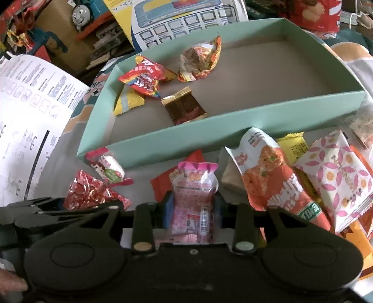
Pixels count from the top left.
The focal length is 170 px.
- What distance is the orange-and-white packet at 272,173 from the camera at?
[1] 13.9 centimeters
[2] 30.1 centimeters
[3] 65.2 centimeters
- 1
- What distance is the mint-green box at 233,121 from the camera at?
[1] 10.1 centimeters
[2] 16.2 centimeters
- 2
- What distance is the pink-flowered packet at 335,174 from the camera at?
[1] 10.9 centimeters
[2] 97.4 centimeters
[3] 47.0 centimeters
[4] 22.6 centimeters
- 1
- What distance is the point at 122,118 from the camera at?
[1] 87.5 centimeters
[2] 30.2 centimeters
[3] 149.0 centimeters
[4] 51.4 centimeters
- 2
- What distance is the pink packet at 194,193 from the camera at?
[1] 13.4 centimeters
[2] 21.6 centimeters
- 1
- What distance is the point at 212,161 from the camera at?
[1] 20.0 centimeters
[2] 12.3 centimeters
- 1
